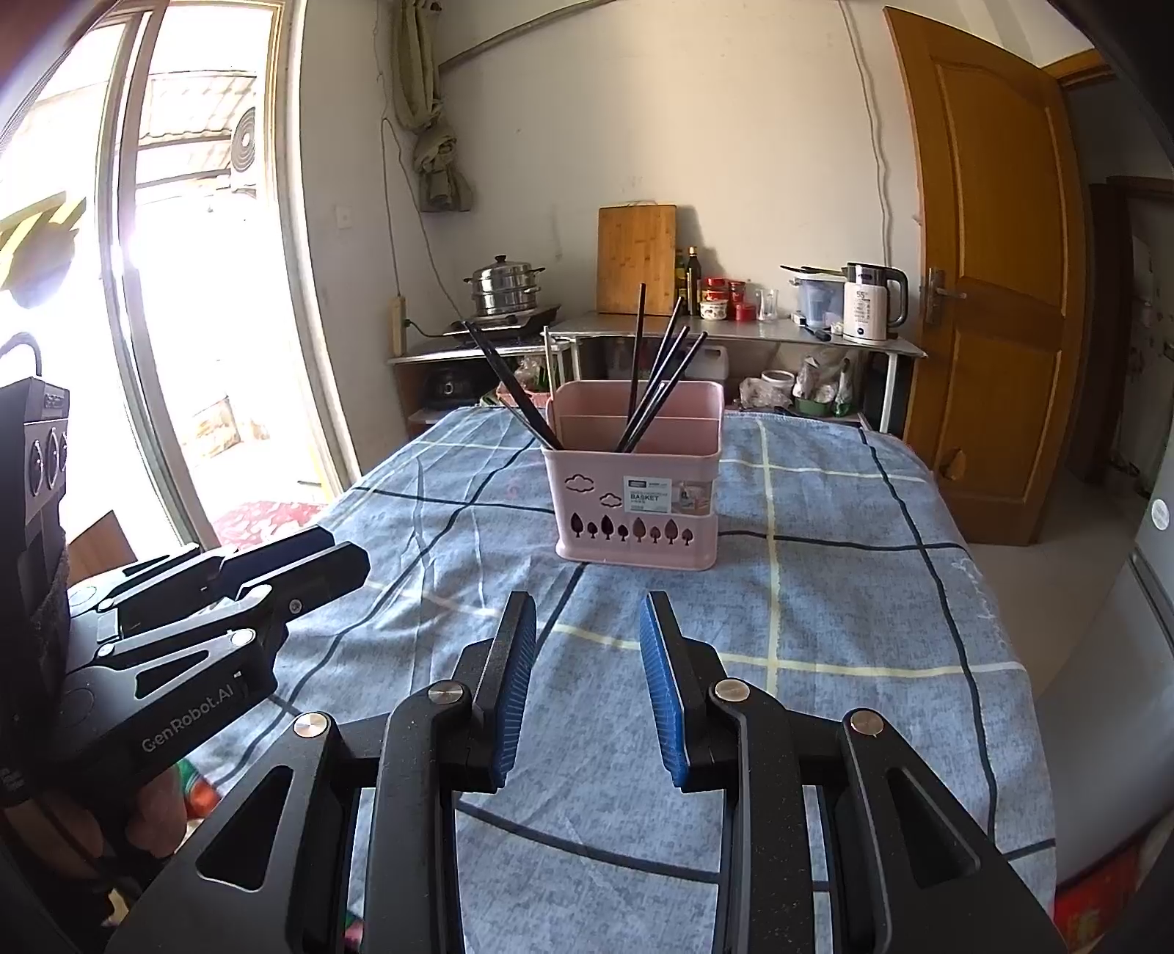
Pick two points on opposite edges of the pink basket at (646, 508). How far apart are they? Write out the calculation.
True span ~ 13.8 cm
Opposite edges: (546, 468), (716, 476)
Span in pixels = sqrt((716 - 546)**2 + (476 - 468)**2) = 170 px
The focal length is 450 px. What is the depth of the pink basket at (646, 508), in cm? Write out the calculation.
Distance from the camera = focal length * true span / span in pixels = 450 * 13.8 / 170 = 36.5 cm
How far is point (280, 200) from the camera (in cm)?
100.9
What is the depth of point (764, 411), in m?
1.45
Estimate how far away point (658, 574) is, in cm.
37.9
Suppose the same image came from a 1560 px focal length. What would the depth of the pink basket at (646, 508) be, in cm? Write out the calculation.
Distance from the camera = focal length * true span / span in pixels = 1560 * 13.8 / 170 = 126.6 cm
